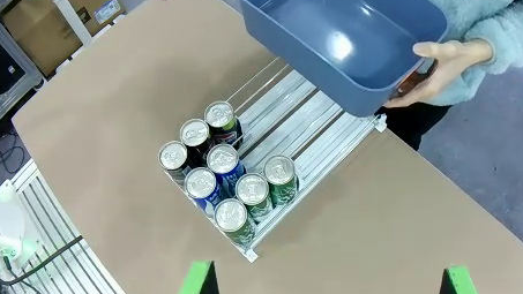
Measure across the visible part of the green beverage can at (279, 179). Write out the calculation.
Actual span ≈ 4.3 cm
Endpoints: (269, 183), (295, 175)
Apparent span = √((295 − 269)² + (183 − 175)²) = 27 px
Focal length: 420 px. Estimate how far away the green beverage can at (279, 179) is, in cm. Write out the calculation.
Distance = focal length × actual span ÷ apparent span = 420 × 4.3 ÷ 27 = 66.9 cm
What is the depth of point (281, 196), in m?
0.701
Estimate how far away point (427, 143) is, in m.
1.832
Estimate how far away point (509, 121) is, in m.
1.886
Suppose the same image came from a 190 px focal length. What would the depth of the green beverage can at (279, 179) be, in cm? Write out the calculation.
Distance = focal length × actual span ÷ apparent span = 190 × 4.3 ÷ 27 = 30.3 cm
